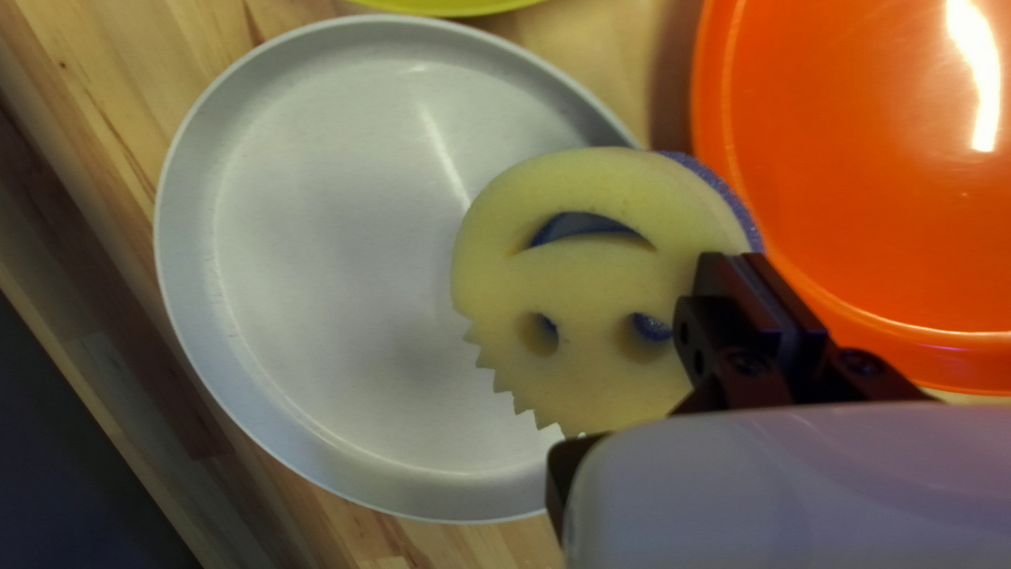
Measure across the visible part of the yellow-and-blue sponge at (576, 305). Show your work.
Actual size ~ 9.1 cm
Edge pixels: (528, 410), (647, 152)
Size in pixels = sqrt((647 - 528)**2 + (410 - 152)**2) = 284 px
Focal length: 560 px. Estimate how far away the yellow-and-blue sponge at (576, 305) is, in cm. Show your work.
Depth = focal length * actual size / size in pixels = 560 * 9.1 / 284 = 17.9 cm
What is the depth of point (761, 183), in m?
0.23
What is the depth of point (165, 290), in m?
0.27
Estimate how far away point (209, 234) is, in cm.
27.8
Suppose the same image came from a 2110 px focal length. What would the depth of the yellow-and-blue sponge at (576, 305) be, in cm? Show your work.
Depth = focal length * actual size / size in pixels = 2110 * 9.1 / 284 = 67.6 cm
